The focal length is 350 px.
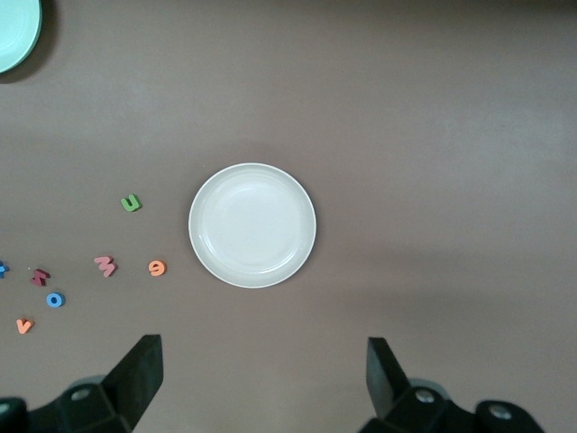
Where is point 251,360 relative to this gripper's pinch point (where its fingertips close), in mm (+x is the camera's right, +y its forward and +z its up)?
(-57, 441, -188)

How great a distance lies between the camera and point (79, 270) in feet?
1.908

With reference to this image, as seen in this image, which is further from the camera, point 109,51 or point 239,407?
point 239,407

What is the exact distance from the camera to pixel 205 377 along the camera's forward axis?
0.610 meters

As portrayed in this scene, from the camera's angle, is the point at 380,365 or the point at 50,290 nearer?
the point at 380,365

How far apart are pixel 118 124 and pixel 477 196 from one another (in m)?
0.587

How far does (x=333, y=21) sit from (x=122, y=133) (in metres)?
0.370

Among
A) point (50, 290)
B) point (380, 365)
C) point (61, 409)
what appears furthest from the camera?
point (50, 290)

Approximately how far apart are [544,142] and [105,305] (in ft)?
2.533

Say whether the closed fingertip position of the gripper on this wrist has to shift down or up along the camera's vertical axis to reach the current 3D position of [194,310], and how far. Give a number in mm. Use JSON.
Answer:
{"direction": "down", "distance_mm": 98}

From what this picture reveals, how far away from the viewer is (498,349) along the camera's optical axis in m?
0.602

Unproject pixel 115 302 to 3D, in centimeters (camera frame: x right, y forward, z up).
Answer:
(-29.8, 59.0, -14.4)

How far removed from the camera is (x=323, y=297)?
23.15 inches

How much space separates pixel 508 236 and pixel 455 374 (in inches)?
10.11

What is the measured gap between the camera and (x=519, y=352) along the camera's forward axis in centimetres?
60.2

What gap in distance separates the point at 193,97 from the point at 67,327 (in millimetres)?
447

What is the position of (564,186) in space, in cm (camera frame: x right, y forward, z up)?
(44.6, 56.3, 5.2)

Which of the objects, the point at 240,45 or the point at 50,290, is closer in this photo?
the point at 240,45

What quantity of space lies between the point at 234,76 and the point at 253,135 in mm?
95

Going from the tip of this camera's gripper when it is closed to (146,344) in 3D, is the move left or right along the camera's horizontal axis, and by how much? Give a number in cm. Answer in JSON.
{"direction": "left", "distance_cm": 4.7}

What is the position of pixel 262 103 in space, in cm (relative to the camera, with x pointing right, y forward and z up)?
(-4.4, 54.3, 17.9)

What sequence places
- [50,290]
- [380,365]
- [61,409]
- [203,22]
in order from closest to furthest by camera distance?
[61,409] → [380,365] → [203,22] → [50,290]

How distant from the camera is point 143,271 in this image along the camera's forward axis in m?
0.582

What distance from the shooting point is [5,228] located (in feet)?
1.874

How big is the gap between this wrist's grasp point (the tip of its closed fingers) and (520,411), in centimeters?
10.1

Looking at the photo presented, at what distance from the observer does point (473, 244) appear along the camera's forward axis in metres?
0.576

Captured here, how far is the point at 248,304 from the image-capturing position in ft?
1.937
